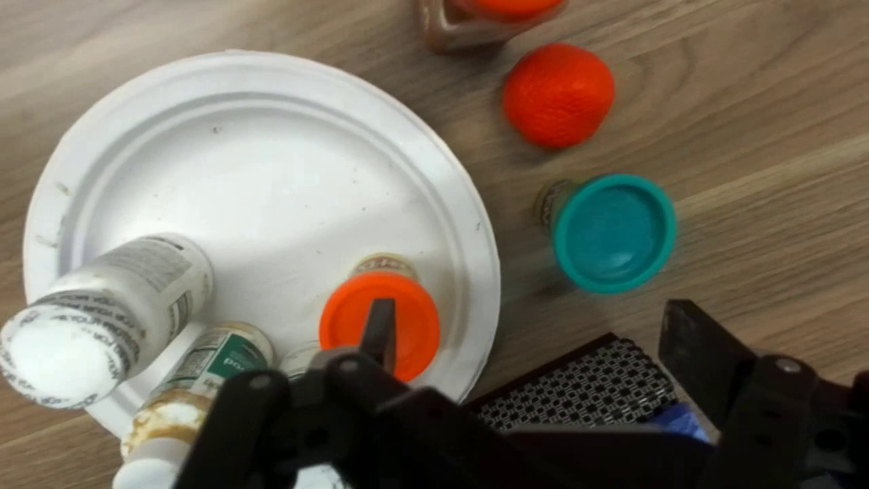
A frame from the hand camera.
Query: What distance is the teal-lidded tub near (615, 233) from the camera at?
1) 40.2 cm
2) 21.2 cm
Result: 2
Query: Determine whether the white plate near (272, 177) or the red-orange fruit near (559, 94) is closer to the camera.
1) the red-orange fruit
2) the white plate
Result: 1
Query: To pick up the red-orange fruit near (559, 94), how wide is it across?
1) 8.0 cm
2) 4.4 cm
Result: 2
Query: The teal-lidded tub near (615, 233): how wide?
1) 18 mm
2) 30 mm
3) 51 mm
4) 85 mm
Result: 3
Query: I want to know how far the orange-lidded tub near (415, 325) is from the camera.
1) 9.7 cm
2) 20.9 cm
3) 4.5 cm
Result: 2
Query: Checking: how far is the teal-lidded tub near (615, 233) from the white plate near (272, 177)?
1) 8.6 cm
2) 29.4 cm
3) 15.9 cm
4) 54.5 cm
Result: 3
